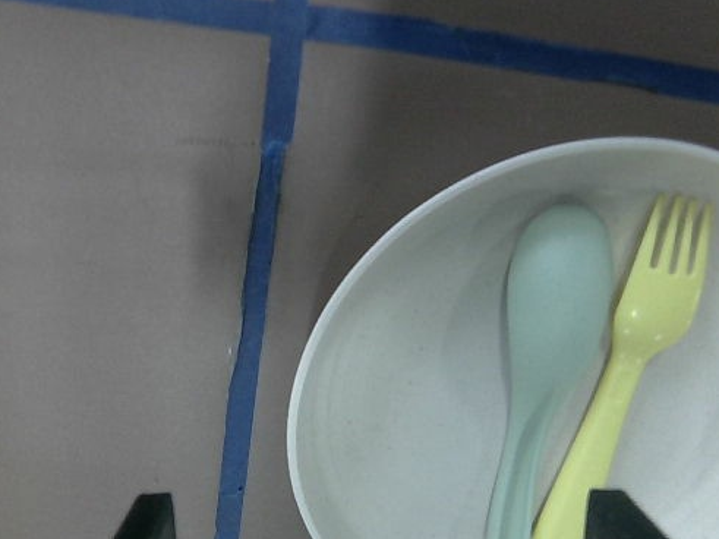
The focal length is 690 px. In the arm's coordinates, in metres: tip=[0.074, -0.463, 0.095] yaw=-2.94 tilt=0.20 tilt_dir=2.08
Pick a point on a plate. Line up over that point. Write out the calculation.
Plate: at (397, 410)
Going straight down, the gripper lands at: (350, 351)
Error right in the picture ≈ 0.018 m
Error up in the picture ≈ -0.027 m
Picture right, in the arm's axes = (cos(yaw), sin(yaw)) = (cos(-2.94), sin(-2.94)) = (-0.980, -0.200)
Picture up, in the arm's axes = (-sin(yaw), cos(yaw)) = (0.200, -0.980)
Move = error right · picture right + error up · picture up = 0.018 · (-0.980, -0.200) + (-0.027) · (0.200, -0.980) = (-0.023, 0.023) m
Target = tip + move = (0.074, -0.463) + (-0.023, 0.023) = (0.051, -0.440) m
Distance to move = √((-0.023)² + 0.023²) = 0.033 m
Lined up to begin with (within 0.02 m)? 0.033 ≥ 0.02, so no
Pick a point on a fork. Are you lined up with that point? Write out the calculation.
Fork: at (658, 306)
Going straight down, the gripper lands at: (350, 351)
Error right in the picture ≈ 0.102 m
Error up in the picture ≈ 0.018 m
Picture right, in the arm's axes = (cos(yaw), sin(yaw)) = (cos(-2.94), sin(-2.94)) = (-0.980, -0.200)
Picture up, in the arm's axes = (-sin(yaw), cos(yaw)) = (0.200, -0.980)
Move = error right · picture right + error up · picture up = 0.102 · (-0.980, -0.200) + 0.018 · (0.200, -0.980) = (-0.096, -0.038) m
Target = tip + move = (0.074, -0.463) + (-0.096, -0.038) = (-0.022, -0.501) m
Distance to move = √((-0.096)² + (-0.038)²) = 0.103 m
Lined up (within 0.02 m)? 0.103 ≥ 0.02, so no
